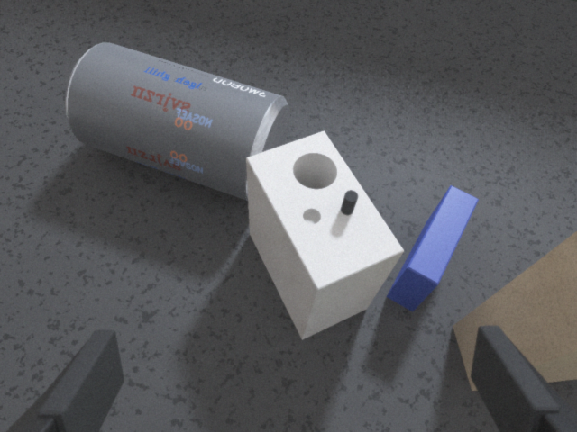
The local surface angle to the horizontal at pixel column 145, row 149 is 78°.
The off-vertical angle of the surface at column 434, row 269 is 90°.
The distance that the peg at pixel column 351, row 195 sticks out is 1.2cm.
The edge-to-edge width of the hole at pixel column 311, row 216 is 0.8cm.
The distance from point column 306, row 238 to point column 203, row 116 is 9.8cm.
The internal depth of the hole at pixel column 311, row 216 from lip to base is 0.4cm.
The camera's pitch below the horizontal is 60°.
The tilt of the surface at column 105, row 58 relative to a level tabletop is 3°.
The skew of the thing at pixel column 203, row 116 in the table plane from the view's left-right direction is 20°.
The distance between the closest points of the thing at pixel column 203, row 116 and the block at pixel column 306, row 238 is 1.0cm.
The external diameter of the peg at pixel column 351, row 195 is 0.6cm.
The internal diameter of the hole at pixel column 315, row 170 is 2.1cm.
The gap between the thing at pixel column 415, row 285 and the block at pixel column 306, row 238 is 1.4cm.
